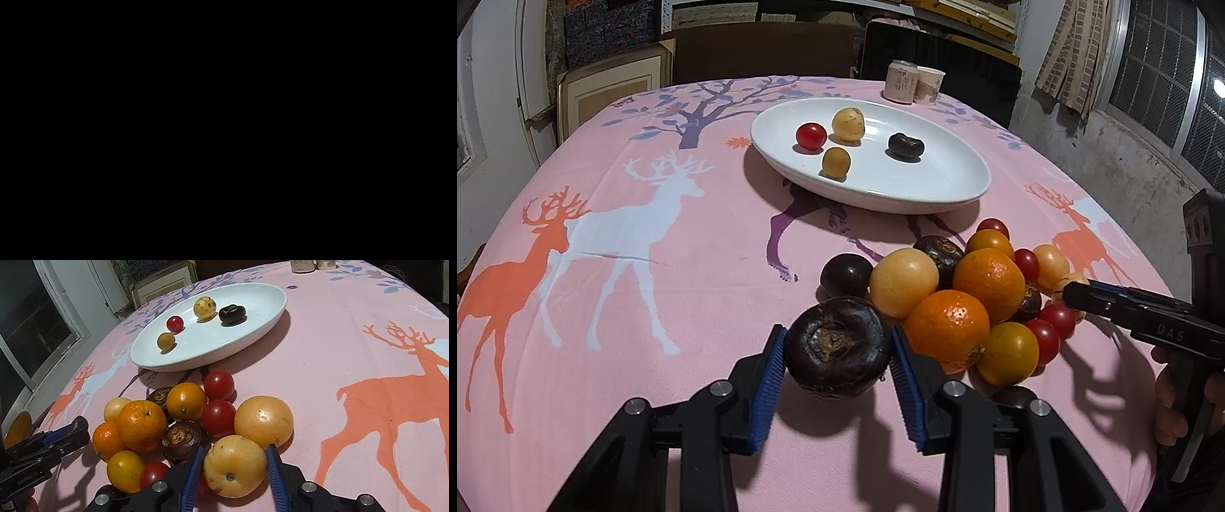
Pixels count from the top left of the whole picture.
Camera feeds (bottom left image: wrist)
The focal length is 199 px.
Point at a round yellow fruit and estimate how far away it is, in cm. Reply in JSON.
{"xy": [234, 466], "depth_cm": 11.0}
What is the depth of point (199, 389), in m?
0.172
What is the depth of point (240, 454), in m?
0.111
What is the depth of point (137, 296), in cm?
137.4
